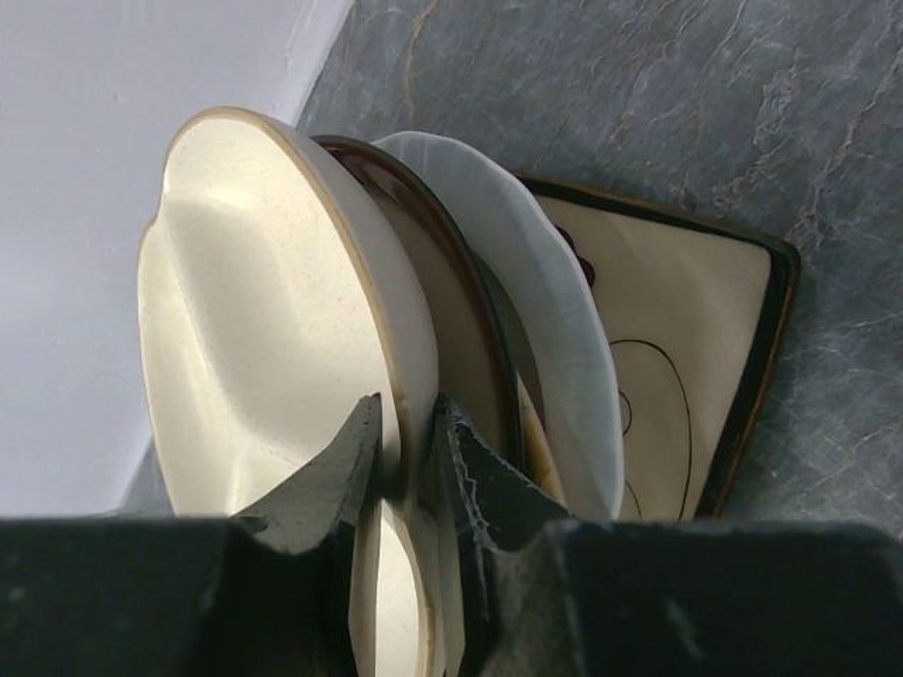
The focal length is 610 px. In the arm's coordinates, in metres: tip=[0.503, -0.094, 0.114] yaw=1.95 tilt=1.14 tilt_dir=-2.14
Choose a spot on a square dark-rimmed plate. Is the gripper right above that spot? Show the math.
Square dark-rimmed plate: at (690, 275)
Spot straight below the gripper: (531, 392)
Offset right in the image ≈ 0.029 m
Offset up in the image ≈ 0.034 m
Image right, in the arm's axes = (cos(yaw), sin(yaw)) = (cos(1.95), sin(1.95)) = (-0.370, 0.929)
Image up, in the arm's axes = (-sin(yaw), cos(yaw)) = (-0.929, -0.370)
Move = offset right × image right + offset up × image up = 0.029 × (-0.370, 0.929) + 0.034 × (-0.929, -0.370) = (-0.042, 0.014) m
New position = tip + move = (0.503, -0.094) + (-0.042, 0.014) = (0.461, -0.080) m
Distance to move = √((-0.042)² + 0.014²) = 0.044 m
Lined up (within 0.02 m)? 0.044 ≥ 0.02, so no
